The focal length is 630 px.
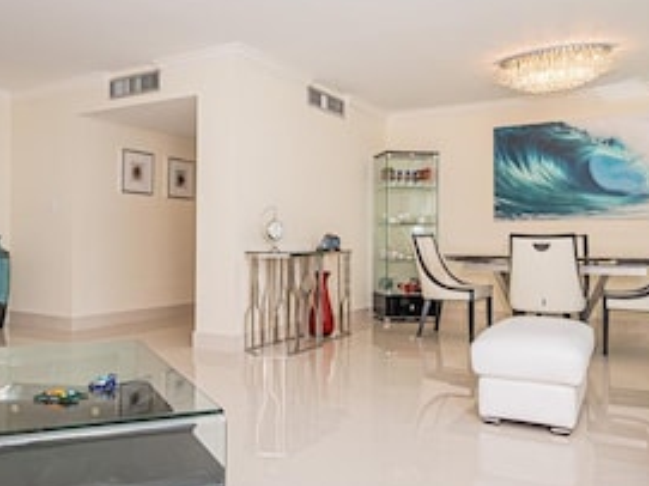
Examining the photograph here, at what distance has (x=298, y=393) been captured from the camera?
364cm

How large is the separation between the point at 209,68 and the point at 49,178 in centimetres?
215

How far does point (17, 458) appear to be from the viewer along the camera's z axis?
6.37 ft

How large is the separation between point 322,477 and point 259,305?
288cm

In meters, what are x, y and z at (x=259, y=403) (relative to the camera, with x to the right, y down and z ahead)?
(-0.37, 0.85, 3.41)

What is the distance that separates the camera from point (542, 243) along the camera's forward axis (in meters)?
4.84

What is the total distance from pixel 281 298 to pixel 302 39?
7.05 feet

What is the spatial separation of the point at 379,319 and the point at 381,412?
3659mm

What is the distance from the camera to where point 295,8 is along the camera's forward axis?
407 cm

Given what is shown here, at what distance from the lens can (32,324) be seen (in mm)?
5959

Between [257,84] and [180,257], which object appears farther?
[180,257]

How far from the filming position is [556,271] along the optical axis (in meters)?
4.86

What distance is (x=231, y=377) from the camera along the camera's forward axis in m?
4.04

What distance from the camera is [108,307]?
616 cm

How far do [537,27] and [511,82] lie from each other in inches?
28.2

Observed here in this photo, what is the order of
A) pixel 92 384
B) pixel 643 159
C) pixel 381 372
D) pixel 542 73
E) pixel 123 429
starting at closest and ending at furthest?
pixel 123 429 < pixel 92 384 < pixel 381 372 < pixel 542 73 < pixel 643 159

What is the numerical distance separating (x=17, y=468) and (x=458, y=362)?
3.37 meters

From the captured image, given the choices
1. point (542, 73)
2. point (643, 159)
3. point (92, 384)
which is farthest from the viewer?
point (643, 159)

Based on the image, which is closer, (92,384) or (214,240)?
(92,384)

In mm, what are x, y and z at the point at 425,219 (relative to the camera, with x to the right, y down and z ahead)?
(1080, -284, 7272)

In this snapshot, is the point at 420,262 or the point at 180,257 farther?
the point at 180,257

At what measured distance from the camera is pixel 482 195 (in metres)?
7.16

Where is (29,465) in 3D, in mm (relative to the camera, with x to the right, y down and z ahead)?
(-917, 684, 1896)
